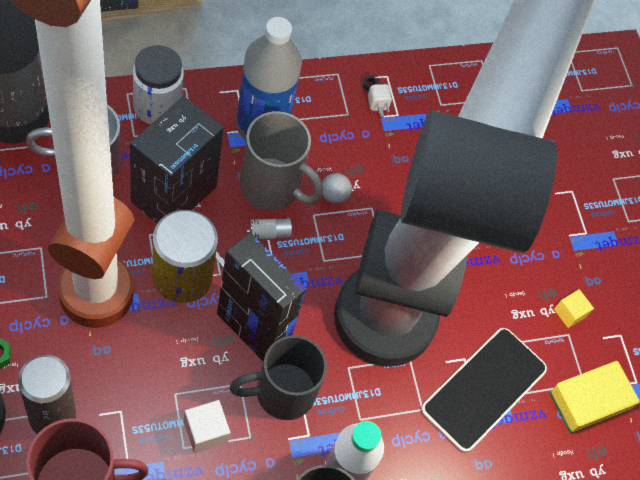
Prompt: How far off is point (304, 333) from whoever took this picture? In feet, please. Round it.
Response: 5

Prompt: Which of the cube @ (206, 426) and the charger @ (379, 98) is at the front, depth-wise?
Response: cube

Prompt: What is the depth value of point (397, 208)? In feet, please. Round it.
Response: 5

Prompt: Out of point (372, 178) and point (419, 266), which is closer in?
Response: point (419, 266)

Prompt: What is the depth value of point (494, 416)? In feet, please. Round it.
Response: 5

Prompt: Which is nearest the camera out of the mug @ (280, 148) and point (297, 291)?
Response: point (297, 291)

Prompt: Depth of point (231, 293) from the viewer? In feet, please. Round it.
Response: 4

